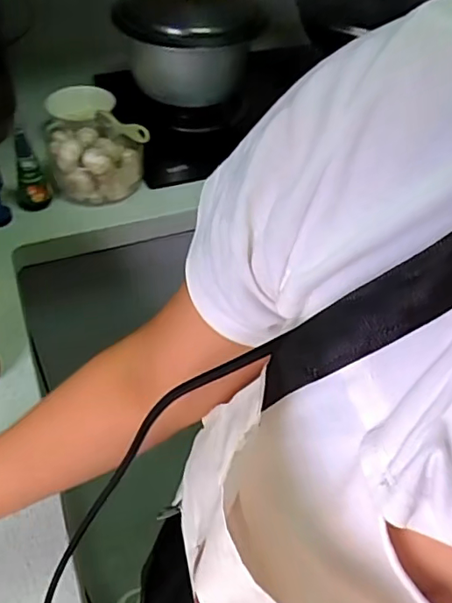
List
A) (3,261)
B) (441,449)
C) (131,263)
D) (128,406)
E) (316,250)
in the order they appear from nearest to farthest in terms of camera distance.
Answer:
(441,449)
(316,250)
(128,406)
(3,261)
(131,263)

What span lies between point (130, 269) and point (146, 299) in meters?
0.093

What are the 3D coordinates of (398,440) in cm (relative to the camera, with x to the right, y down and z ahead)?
(6.7, 5.4, 21.6)

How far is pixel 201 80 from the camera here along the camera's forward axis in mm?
1001

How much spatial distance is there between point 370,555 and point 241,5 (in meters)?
1.315

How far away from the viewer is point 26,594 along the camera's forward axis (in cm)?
52.0

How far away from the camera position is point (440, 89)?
0.655 ft

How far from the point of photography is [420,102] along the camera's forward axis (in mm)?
202

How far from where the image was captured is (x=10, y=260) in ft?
2.773

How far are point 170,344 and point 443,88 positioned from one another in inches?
9.64

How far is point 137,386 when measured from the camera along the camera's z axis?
0.393 m

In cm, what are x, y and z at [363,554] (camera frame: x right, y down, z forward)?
(5.9, 10.8, 23.6)

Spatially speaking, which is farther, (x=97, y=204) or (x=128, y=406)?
(x=97, y=204)

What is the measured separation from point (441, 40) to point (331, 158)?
0.177ft

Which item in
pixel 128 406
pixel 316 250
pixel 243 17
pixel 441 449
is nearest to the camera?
pixel 441 449

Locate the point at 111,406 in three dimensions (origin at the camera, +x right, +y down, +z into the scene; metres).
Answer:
(-0.084, 0.077, 0.397)

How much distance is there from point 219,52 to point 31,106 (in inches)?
15.85

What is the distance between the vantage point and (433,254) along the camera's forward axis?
0.621ft

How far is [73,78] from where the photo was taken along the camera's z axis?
48.52 inches

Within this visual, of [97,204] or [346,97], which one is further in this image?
[97,204]

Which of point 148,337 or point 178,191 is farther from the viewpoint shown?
point 178,191

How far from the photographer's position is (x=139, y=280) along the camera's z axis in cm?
106.9

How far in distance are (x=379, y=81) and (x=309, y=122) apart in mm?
30
